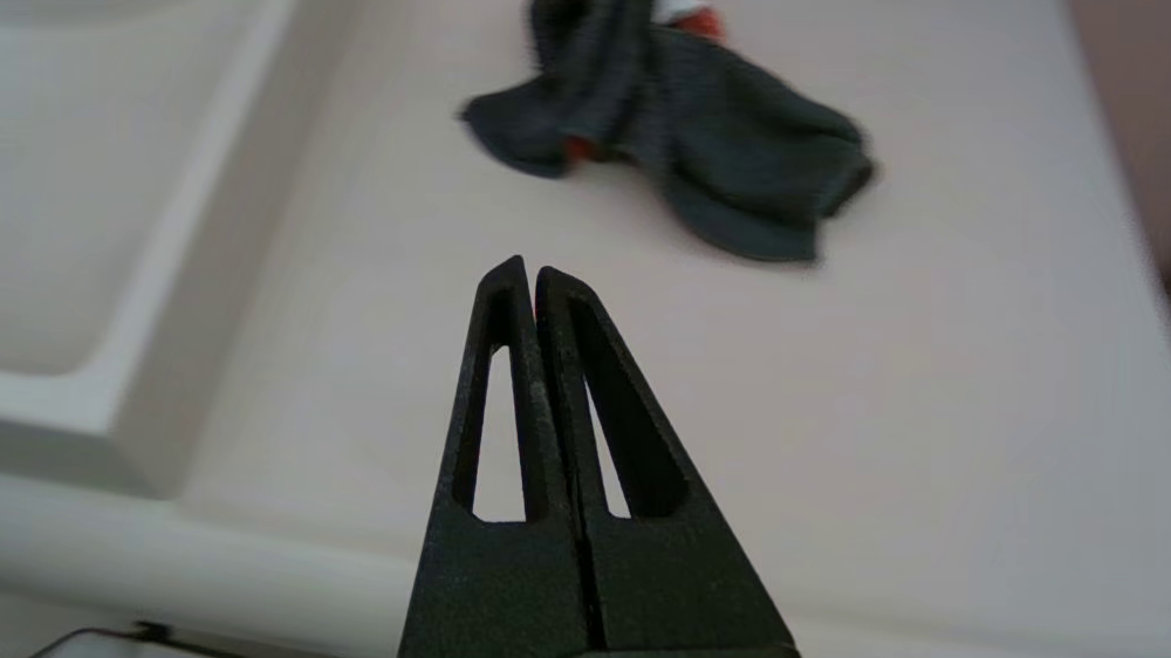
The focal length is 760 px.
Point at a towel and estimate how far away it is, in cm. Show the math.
Position in the image: (669, 116)
Edge pixels: (527, 21), (824, 221)
Size in the image = √((824 − 527)² + (221 − 21)²) = 358 px
True size ≈ 16.7 cm
Depth = focal length × true size / size in the image = 760 × 16.7 / 358 = 35.5 cm
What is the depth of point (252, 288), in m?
0.32
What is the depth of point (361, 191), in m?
0.35
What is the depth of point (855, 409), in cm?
28.8
